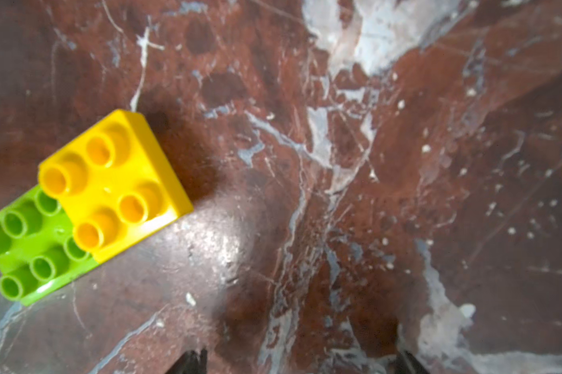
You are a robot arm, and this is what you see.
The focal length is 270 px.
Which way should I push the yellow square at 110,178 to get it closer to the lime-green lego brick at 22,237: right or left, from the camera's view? Left
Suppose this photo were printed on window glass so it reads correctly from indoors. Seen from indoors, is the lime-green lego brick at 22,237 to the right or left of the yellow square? Left
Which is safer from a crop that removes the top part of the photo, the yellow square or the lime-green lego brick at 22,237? The lime-green lego brick
